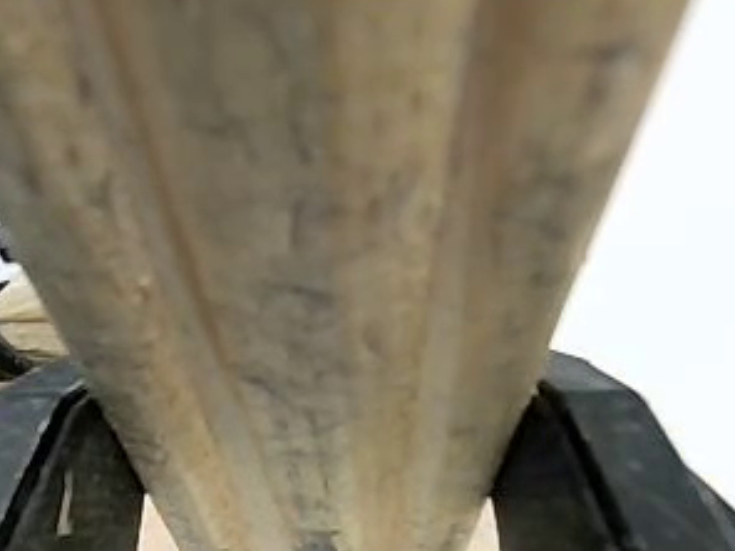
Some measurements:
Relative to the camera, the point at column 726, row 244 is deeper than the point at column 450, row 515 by 23.0 centimetres.
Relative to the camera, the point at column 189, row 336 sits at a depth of 6.1 centimetres.
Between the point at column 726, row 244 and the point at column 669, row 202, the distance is 3.5 centimetres.
